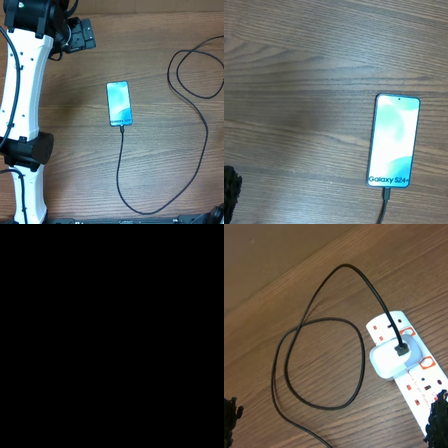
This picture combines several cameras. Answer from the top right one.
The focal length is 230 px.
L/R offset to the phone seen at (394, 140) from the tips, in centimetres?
For the phone seen at (394, 140): 7.9 cm to the right.

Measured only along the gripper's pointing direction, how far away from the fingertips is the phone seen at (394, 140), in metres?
Estimated 0.239 m.

